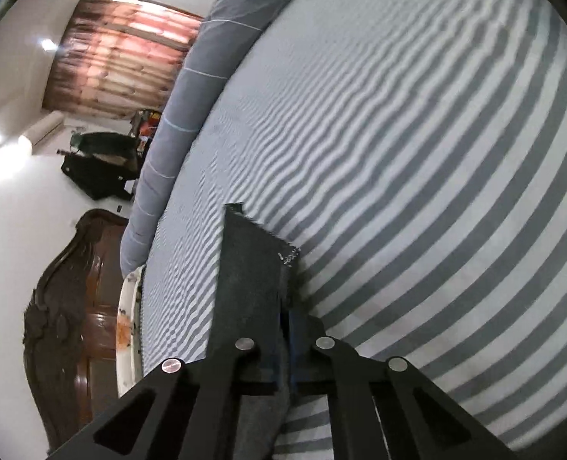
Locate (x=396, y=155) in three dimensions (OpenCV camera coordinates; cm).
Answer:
(6.0, -4.0, 11.1)

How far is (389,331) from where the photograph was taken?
0.091 meters

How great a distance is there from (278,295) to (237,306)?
0.038 metres

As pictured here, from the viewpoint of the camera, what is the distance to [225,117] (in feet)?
1.392

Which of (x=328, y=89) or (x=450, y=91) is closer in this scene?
(x=450, y=91)

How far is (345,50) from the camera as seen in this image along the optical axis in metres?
0.170

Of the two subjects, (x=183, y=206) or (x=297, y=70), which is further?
(x=183, y=206)

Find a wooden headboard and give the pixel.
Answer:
[75,306]

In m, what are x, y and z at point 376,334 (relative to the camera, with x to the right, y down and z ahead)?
(0.043, 0.048, 0.095)

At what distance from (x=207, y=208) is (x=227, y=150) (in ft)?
0.315

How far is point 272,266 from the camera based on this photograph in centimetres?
13.3

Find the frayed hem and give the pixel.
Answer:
(290, 255)

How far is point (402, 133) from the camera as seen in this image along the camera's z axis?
4.33 inches

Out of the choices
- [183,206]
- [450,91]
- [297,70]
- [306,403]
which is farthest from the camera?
[183,206]

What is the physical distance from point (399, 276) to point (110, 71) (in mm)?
3703

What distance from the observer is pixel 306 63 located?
0.723ft

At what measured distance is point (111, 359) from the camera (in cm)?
89.0

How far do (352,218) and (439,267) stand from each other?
0.056 m

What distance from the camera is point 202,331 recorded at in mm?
252
